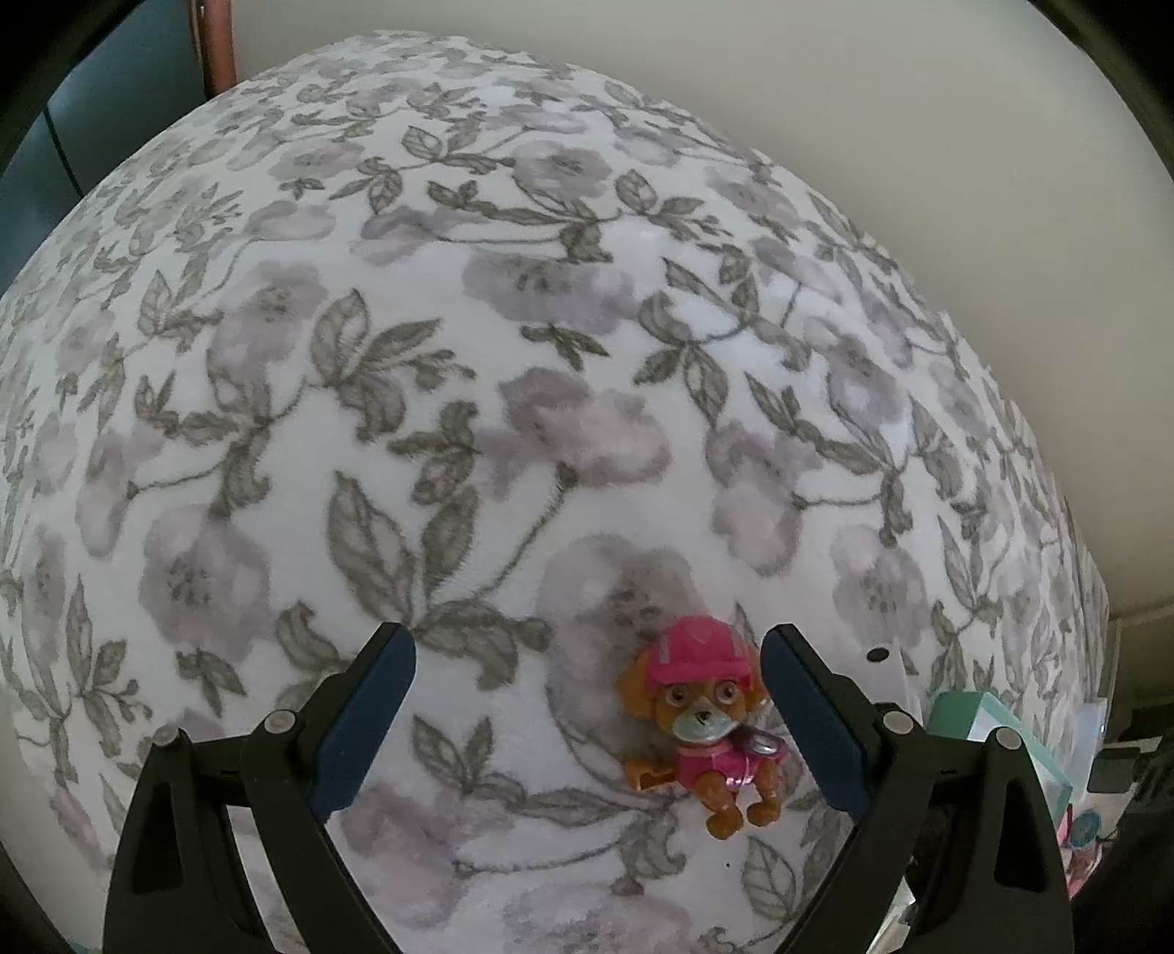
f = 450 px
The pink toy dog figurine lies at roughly 0.123 m from the camera.
